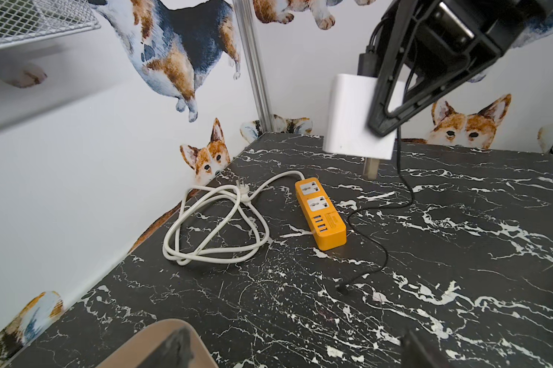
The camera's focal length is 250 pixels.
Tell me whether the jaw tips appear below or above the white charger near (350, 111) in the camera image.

below

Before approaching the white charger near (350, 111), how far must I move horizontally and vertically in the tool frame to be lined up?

3.7 cm right, 6.3 cm up

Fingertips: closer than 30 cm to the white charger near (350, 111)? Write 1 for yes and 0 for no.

1

